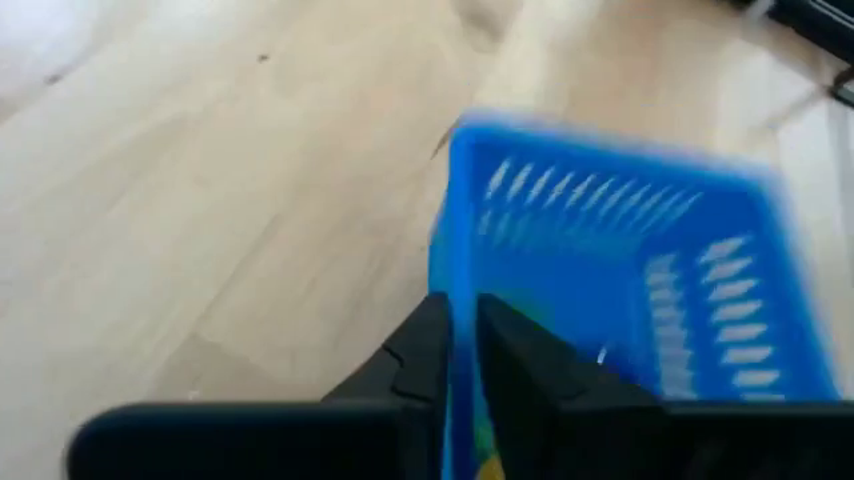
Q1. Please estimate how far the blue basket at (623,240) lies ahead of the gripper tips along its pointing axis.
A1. 2.7in

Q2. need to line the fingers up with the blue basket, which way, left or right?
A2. right

